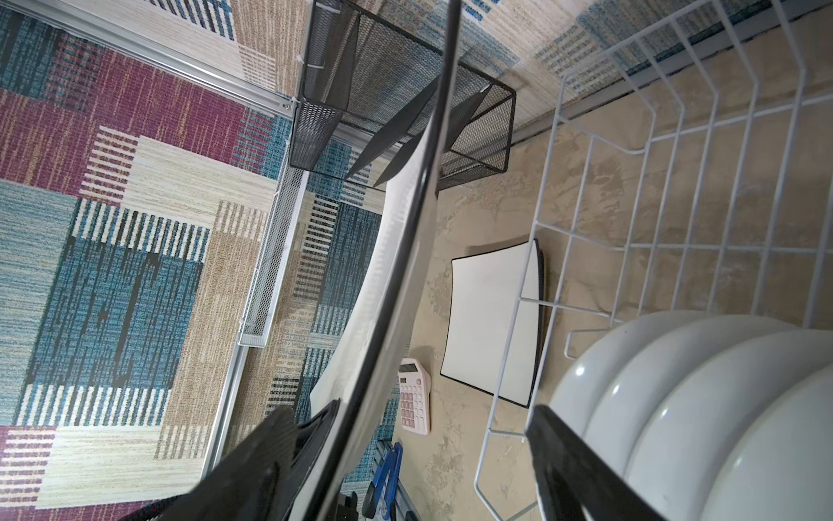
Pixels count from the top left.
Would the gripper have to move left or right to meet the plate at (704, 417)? right
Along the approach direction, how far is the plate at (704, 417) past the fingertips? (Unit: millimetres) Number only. 28
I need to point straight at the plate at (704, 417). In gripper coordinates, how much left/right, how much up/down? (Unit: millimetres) 139 to the right / 38 down
